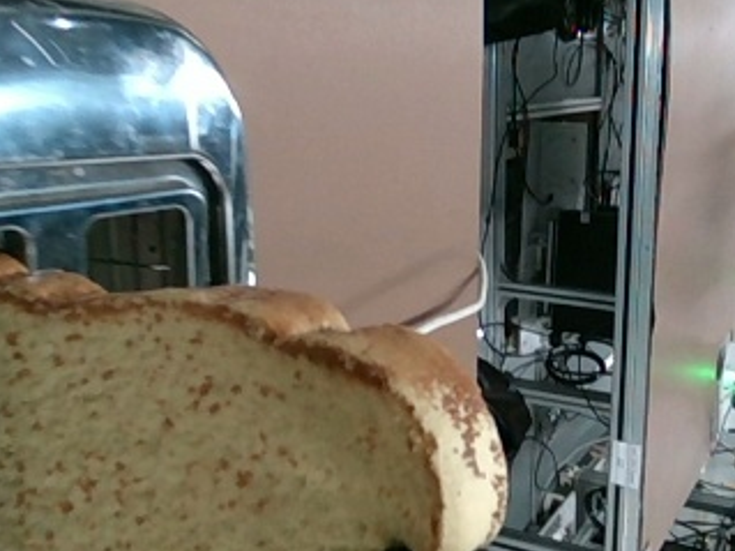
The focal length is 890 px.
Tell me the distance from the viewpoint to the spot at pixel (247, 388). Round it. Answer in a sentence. The camera is separated from the spot at pixel (247, 388) by 0.17 m.
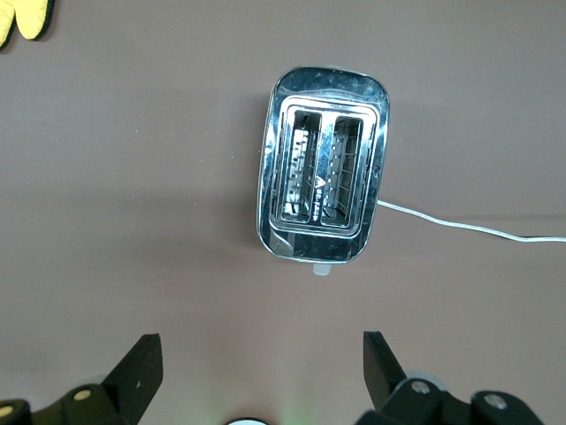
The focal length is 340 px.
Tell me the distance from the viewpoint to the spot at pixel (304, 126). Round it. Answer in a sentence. The camera is separated from the spot at pixel (304, 126) by 0.46 m.
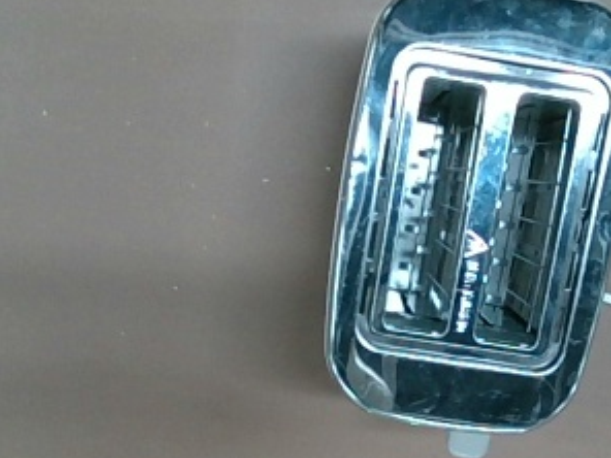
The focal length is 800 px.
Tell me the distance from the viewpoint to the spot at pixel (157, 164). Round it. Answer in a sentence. The camera is separated from the spot at pixel (157, 164) by 0.63 m.
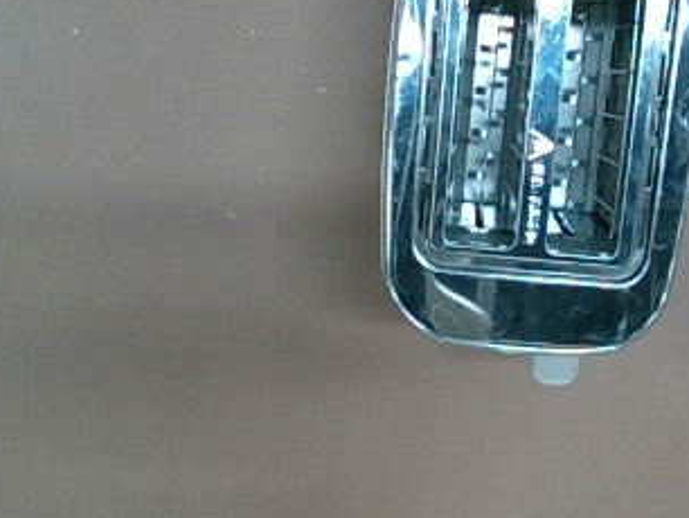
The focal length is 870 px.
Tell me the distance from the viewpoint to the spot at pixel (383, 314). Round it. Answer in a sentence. The camera is separated from the spot at pixel (383, 314) by 0.64 m.
